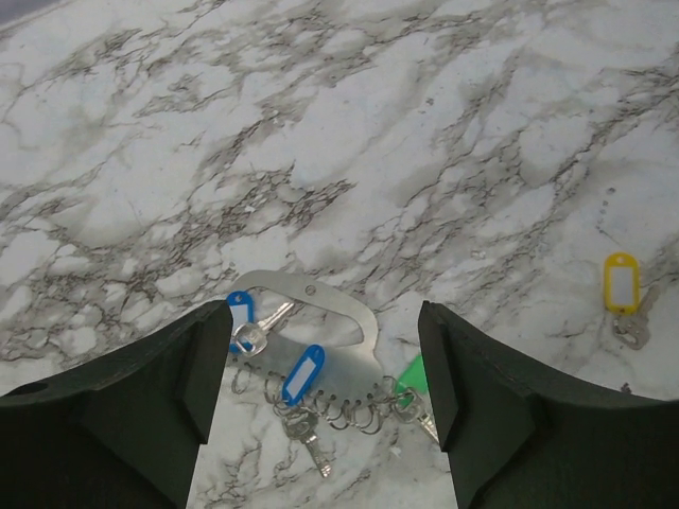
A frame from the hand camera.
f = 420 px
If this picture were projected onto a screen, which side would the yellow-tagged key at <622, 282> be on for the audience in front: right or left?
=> Right.
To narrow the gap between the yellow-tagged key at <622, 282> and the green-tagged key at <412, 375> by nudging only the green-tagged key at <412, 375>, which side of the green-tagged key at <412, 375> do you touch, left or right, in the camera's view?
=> Left.
